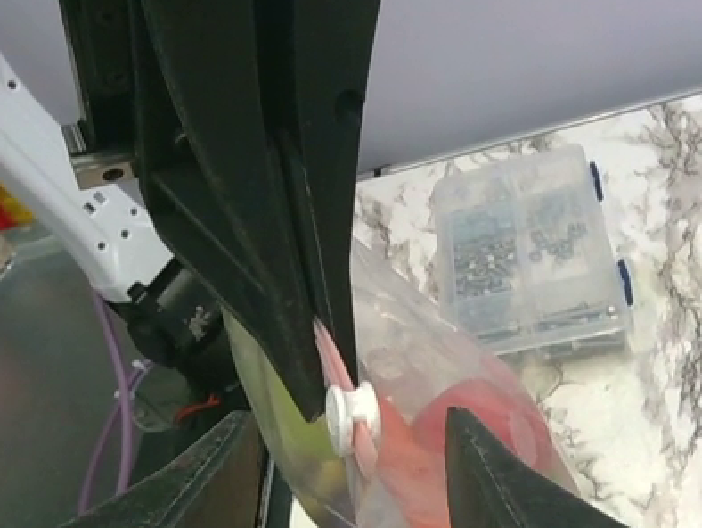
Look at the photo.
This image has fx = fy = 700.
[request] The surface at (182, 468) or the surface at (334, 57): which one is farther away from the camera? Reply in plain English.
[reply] Comparing how far the surface at (182, 468) and the surface at (334, 57) are from the camera, the farther is the surface at (334, 57).
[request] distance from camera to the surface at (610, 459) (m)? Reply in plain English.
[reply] As far as I can tell, the surface at (610, 459) is 0.450 metres from the camera.
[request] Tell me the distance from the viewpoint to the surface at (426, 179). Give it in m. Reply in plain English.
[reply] From the viewpoint of this photo, the surface at (426, 179) is 0.729 metres away.
